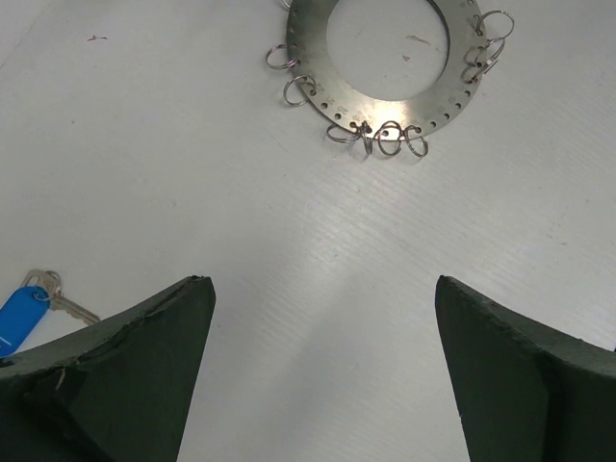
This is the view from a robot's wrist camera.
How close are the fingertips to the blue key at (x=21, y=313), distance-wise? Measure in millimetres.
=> About 214 mm
